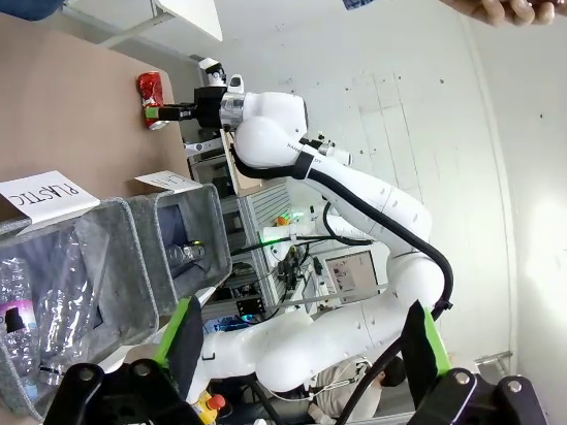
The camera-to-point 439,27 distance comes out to 2.45 metres.
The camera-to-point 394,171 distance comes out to 2.76 metres.
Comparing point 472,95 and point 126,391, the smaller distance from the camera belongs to point 126,391.
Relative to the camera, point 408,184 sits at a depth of 2.77 metres.
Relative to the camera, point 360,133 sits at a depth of 2.74 metres.
